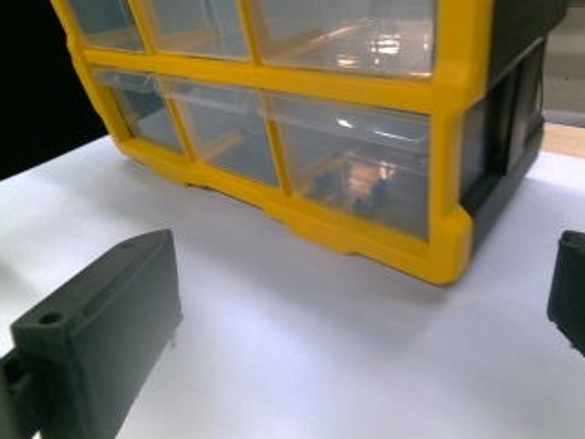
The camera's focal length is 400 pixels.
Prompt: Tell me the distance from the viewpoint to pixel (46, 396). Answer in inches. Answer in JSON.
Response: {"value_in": 2.5}

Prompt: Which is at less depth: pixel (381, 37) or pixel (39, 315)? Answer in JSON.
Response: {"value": "pixel (39, 315)"}

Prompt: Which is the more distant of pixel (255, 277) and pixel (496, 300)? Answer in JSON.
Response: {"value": "pixel (255, 277)"}

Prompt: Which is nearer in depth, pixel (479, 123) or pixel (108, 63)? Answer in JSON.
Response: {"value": "pixel (479, 123)"}

